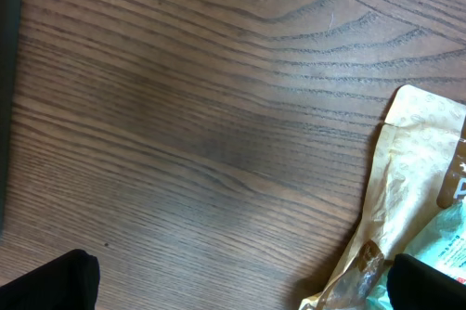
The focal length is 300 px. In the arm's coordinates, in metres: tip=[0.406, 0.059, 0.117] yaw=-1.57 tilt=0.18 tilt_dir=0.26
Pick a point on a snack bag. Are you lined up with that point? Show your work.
Snack bag: at (451, 155)
Spot straight below the gripper: (245, 161)
Error right in the image ~ 0.131 m
Error up in the image ~ 0.012 m
Image right, in the arm's axes = (cos(yaw), sin(yaw)) = (cos(-1.57), sin(-1.57)) = (0.001, -1.000)
Image up, in the arm's axes = (-sin(yaw), cos(yaw)) = (1.000, 0.001)
Move = error right * image right + error up * image up = 0.131 * (0.001, -1.000) + 0.012 * (1.000, 0.001) = (0.012, -0.131) m
Goal = tip + move = (0.406, 0.059) + (0.012, -0.131) = (0.418, -0.072) m
Length of the move = sqrt(0.012**2 + (-0.131)**2) = 0.132 m
Lined up (within 0.02 m)? 0.132 >= 0.02, so no
